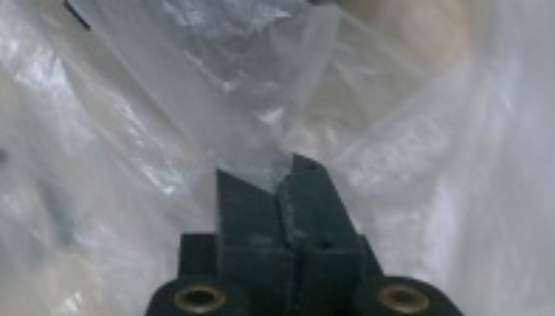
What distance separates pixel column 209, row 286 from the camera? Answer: 7.3 cm.
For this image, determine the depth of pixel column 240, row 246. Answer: 7.9 cm.
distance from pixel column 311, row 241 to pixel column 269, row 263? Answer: 0.6 cm.
